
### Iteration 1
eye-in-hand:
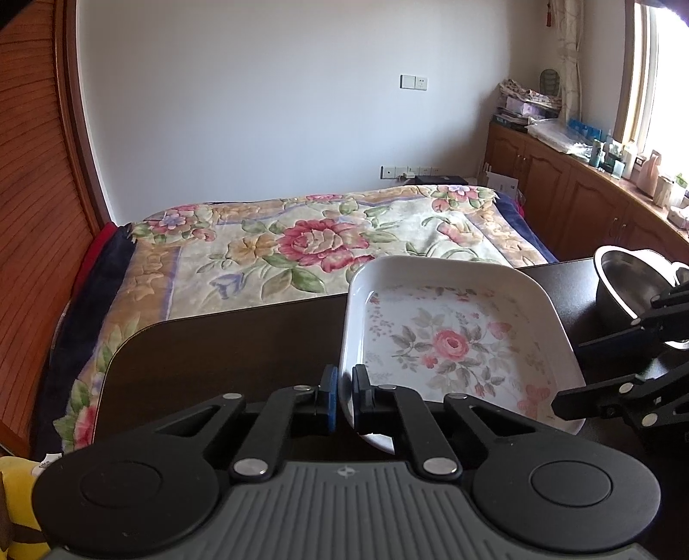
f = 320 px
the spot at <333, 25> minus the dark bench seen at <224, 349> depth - 103.1 centimetres

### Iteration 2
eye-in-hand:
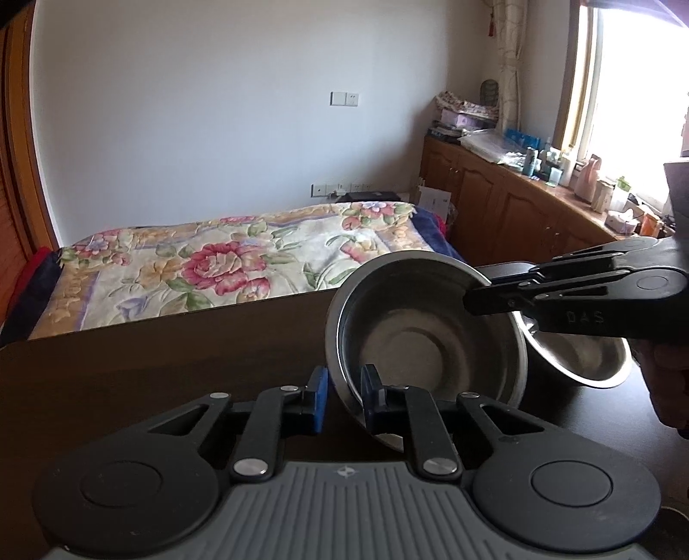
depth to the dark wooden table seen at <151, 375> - 19.0 centimetres
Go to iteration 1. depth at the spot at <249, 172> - 169.3 centimetres
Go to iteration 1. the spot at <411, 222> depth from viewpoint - 98.7 centimetres

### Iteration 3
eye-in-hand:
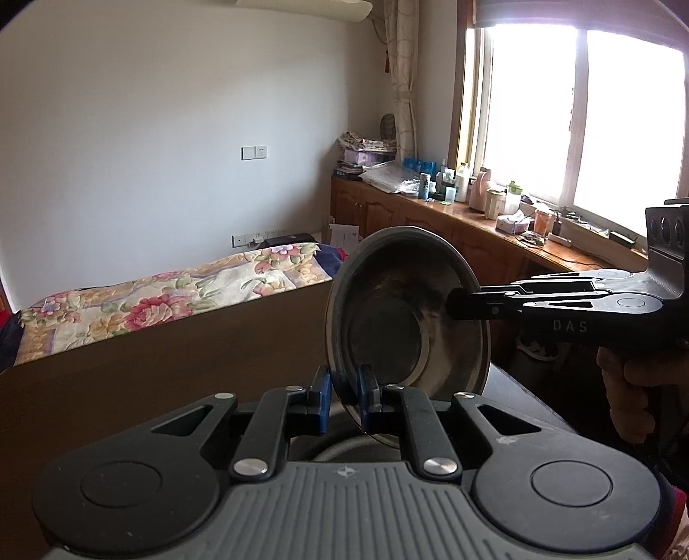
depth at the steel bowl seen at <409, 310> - 19.3 centimetres
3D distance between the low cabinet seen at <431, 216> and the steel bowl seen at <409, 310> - 138.7 centimetres
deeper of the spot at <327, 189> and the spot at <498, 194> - the spot at <327, 189>

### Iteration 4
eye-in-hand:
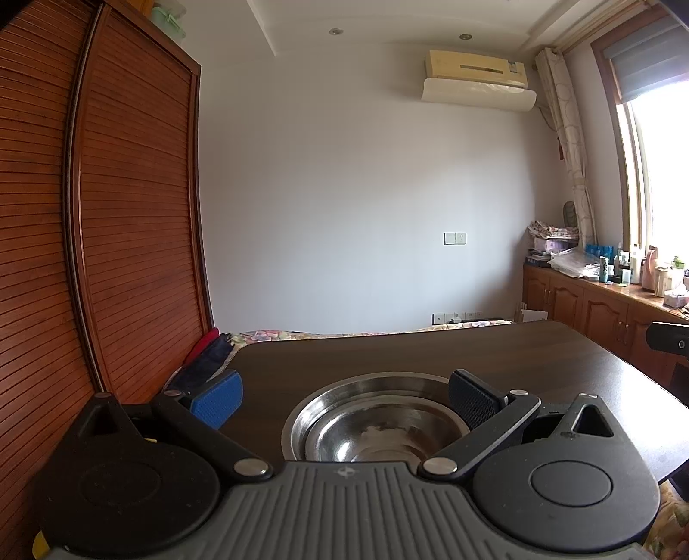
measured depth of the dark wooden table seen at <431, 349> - 52.4 centimetres
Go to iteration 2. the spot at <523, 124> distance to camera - 142.8 centimetres

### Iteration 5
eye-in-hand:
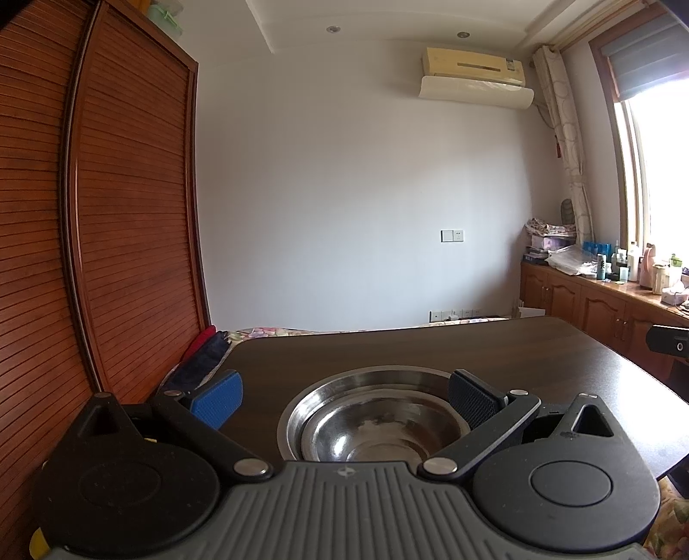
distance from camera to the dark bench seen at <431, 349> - 50.3 centimetres
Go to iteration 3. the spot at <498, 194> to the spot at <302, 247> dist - 94.2 centimetres
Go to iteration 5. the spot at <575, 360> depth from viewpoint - 39.9 centimetres
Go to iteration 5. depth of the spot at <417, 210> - 210.9 centimetres
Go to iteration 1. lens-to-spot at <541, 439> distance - 6.2 centimetres
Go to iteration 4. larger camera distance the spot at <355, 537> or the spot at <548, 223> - the spot at <548, 223>
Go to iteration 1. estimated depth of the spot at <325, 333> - 19.5 centimetres
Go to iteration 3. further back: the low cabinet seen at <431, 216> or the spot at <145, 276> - the spot at <145, 276>
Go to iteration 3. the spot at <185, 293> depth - 107.0 centimetres
